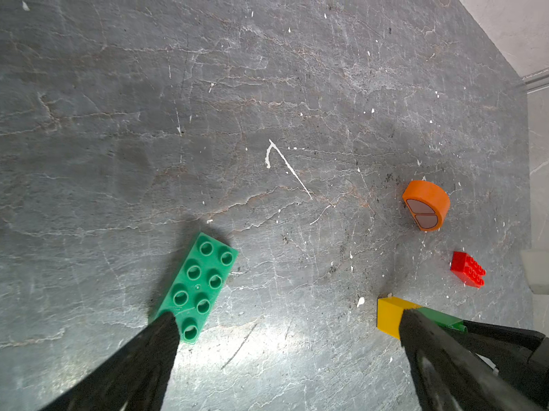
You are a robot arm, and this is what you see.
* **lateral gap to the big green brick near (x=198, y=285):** 0.06 m to the left
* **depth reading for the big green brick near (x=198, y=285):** 0.16 m
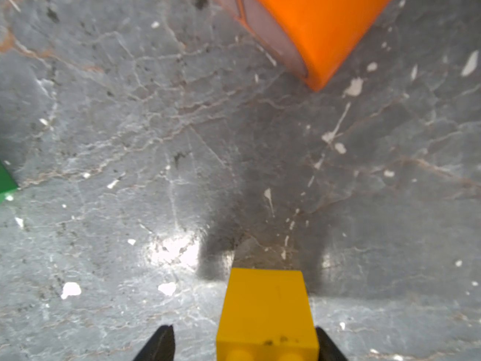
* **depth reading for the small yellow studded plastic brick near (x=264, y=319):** 0.09 m
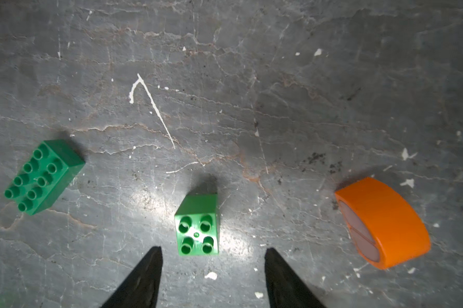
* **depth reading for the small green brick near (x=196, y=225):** 0.13 m
